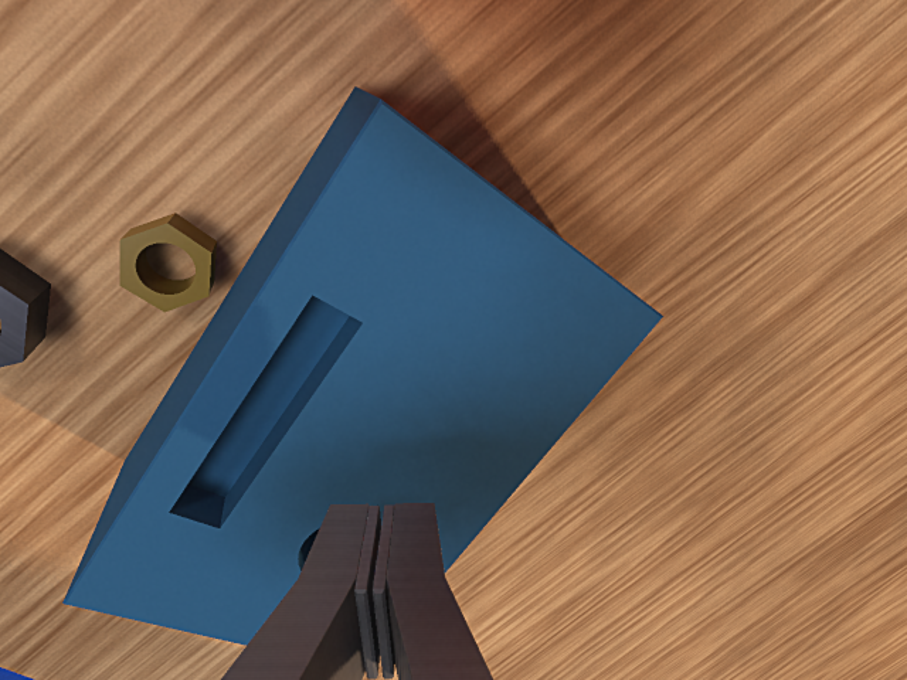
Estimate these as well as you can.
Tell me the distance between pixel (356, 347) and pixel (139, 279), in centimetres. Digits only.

6.1

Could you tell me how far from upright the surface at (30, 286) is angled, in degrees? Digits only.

0

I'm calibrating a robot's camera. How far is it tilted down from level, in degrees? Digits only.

60

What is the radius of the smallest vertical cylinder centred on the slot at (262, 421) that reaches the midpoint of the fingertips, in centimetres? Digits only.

2.8

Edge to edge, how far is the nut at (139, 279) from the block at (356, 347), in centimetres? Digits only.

0.4

